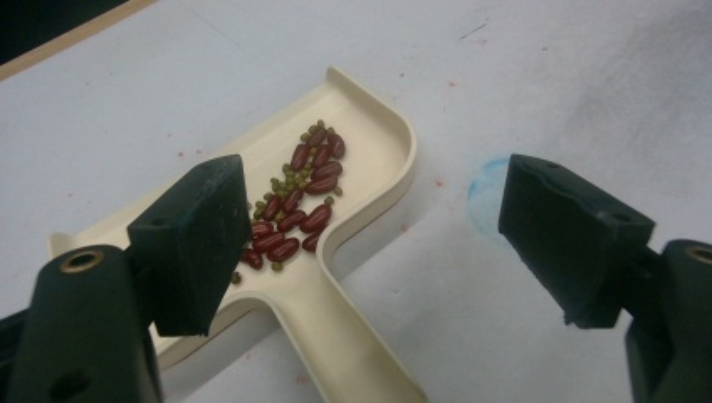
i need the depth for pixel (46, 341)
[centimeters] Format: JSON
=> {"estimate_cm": 5}
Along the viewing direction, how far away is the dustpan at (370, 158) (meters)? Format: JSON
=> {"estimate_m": 0.19}
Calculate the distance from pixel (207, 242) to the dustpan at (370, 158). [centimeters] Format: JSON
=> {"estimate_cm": 12}
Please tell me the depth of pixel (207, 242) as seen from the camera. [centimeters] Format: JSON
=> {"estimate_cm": 8}
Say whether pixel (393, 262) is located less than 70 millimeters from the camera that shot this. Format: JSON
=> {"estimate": false}
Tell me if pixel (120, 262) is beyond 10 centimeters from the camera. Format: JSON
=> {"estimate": false}
